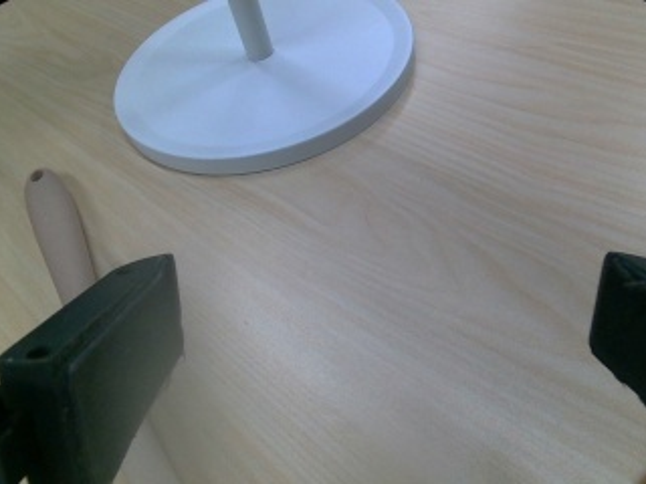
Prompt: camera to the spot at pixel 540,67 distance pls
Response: I'd estimate 258 mm.

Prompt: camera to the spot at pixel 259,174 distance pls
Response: I'd estimate 249 mm.

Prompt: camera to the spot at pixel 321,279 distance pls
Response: I'd estimate 201 mm.

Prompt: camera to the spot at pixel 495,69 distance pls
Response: I'd estimate 265 mm.

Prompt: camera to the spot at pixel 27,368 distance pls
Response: I'd estimate 58 mm.

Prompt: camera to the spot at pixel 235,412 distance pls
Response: I'd estimate 173 mm.

